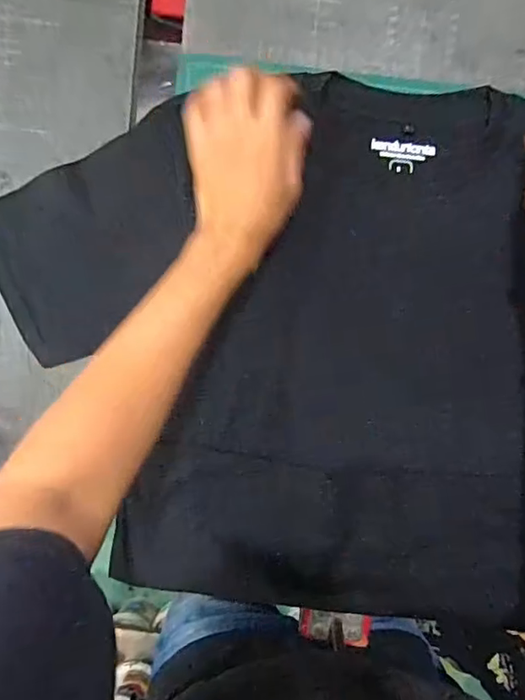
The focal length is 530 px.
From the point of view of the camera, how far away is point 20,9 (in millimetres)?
574

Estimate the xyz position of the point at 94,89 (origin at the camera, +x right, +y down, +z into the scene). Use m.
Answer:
(-0.158, -0.246, 0.567)

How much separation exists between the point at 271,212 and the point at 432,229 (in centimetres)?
17.5

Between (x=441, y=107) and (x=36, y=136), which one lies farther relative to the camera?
(x=36, y=136)

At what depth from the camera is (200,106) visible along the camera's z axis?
474 millimetres

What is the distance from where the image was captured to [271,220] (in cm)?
47.2

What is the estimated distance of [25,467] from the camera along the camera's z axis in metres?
0.345

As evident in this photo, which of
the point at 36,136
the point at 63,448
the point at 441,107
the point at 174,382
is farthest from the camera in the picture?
the point at 36,136

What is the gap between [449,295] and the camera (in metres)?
0.540

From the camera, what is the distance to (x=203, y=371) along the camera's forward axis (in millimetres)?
552

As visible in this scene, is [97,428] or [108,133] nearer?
[97,428]

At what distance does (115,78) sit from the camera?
0.567 meters

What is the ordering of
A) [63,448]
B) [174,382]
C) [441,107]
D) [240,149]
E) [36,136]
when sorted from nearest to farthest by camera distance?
[63,448] < [174,382] < [240,149] < [441,107] < [36,136]

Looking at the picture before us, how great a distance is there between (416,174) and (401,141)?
0.033 meters

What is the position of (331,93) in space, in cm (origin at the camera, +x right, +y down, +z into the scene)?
(6.9, -23.5, 52.9)

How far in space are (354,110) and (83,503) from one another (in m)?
0.426

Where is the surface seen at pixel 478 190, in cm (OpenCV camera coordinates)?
(21.3, -14.9, 52.0)

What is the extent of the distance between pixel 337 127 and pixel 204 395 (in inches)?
11.42

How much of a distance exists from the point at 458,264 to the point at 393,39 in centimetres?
22.1

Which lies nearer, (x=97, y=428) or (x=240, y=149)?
(x=97, y=428)

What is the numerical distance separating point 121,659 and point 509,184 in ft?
4.112

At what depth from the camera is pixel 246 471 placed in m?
0.551

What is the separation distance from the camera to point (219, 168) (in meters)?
0.468
